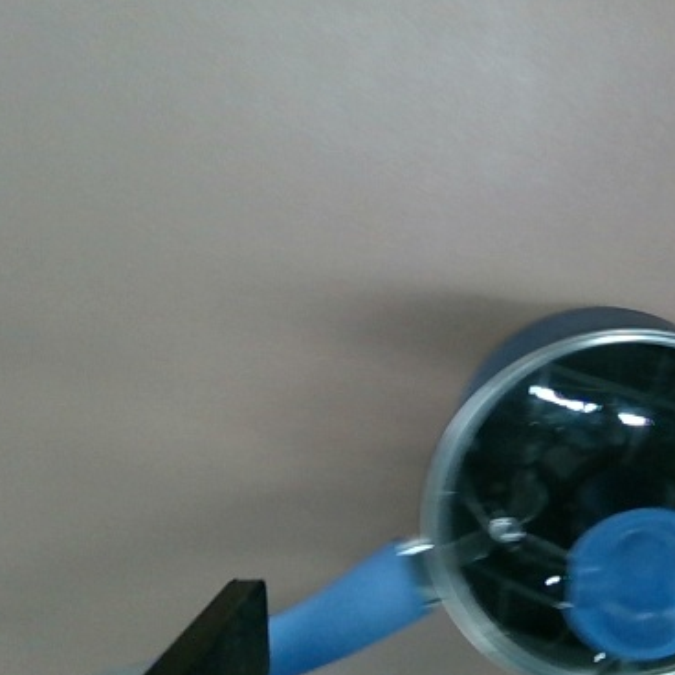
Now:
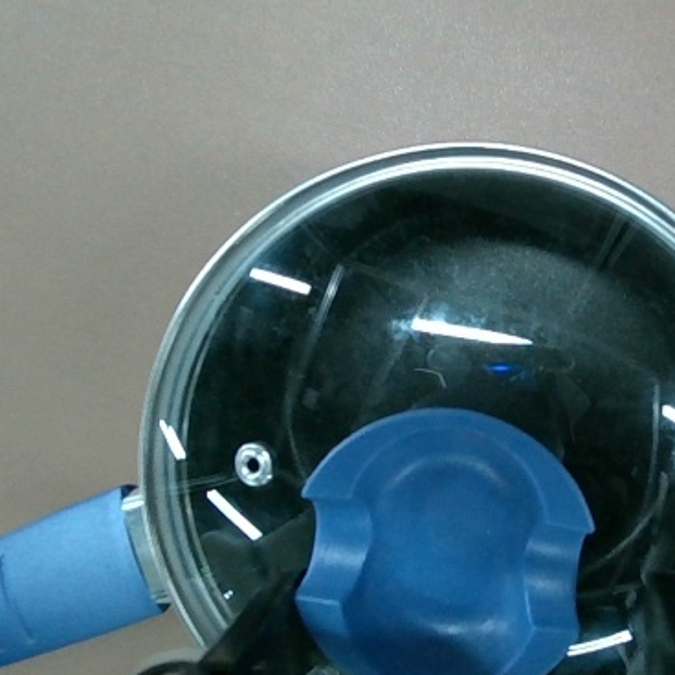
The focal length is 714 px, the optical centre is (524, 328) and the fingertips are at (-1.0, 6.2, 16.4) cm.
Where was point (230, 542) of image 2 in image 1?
[483, 572]
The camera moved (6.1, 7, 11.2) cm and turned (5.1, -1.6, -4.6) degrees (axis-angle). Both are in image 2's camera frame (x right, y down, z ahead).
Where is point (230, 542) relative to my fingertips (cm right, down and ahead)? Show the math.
In image 1: (483, 572)
Lens distortion: small
With the camera's turn undone = (483, 572) rotated by (-5.1, 1.6, 4.6) degrees = (479, 641)
Shift in x = 479 − 230 = 249 px
Pixels from centre = 479 − 524 = -45 px
Depth = (focal length × move right − pixels from centre × move ahead) ÷ shift = (714 × 6.1 − (-45) × 11.2) ÷ 249 = (4355.4 − (-504)) ÷ 249 = 4859.4 ÷ 249 = 19.5 cm
Right of the camera = (x − centre x) × depth ÷ focal length = (230 − 524) × 19.5 ÷ 714 = -8.0 cm
Down from the camera = (y − centre y) × depth ÷ focal length = (542 − 328) × 19.5 ÷ 714 = 5.8 cm
Offset = (right, down, depth) − fingertips = (-8.0, 5.8, 19.5) − (-1.0, 6.2, 16.4) = (-7.0, -0.4, 3.1) cm
Is that point where the fingertips would close? no
